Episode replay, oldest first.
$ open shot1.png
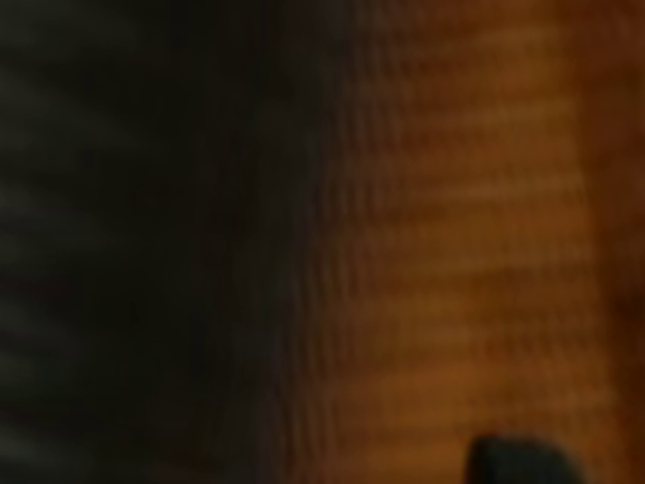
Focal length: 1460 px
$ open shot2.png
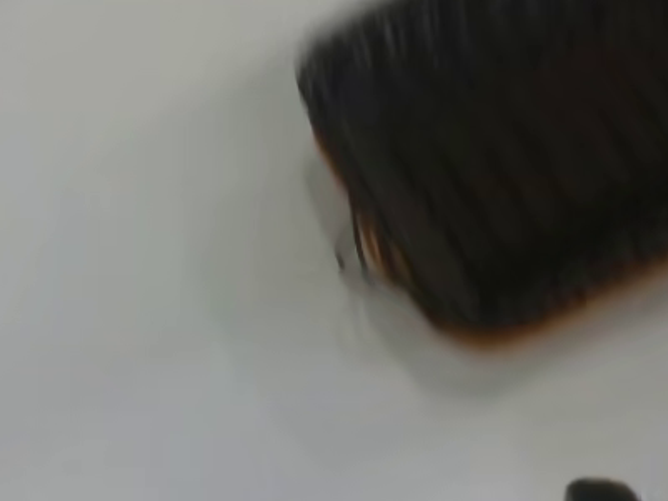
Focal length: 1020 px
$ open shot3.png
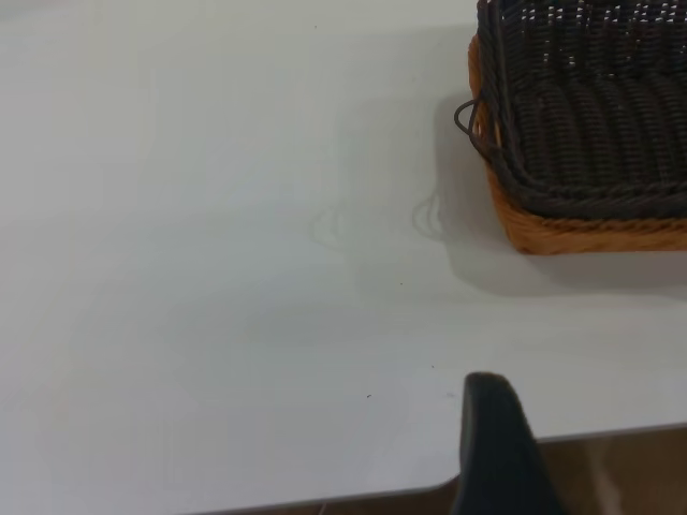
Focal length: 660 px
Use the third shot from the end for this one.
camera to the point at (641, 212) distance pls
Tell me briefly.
Looks like 18.2 inches.
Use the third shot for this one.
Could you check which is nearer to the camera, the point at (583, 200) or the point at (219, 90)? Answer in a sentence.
Pretty sure it's the point at (583, 200).
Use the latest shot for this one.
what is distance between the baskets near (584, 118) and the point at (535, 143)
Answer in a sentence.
The distance is about 2.0 inches.
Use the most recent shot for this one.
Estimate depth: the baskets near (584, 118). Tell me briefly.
Maybe 21.1 inches.
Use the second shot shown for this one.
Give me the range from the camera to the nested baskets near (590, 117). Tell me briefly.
Estimated at 23.7 inches.
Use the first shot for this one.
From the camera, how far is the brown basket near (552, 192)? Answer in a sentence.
The depth is 18.7 inches.
